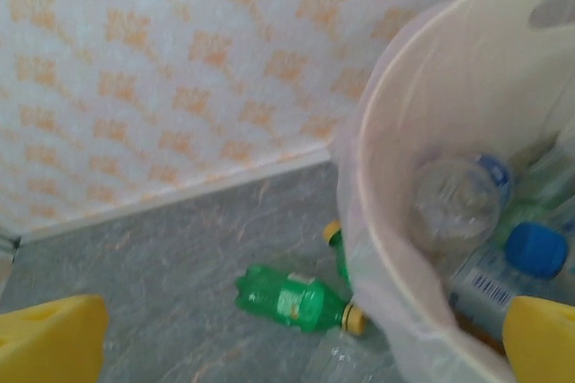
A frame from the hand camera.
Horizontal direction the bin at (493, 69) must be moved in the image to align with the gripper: left.
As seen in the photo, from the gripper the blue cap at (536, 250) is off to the right.
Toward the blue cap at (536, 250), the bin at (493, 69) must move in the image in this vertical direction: down.
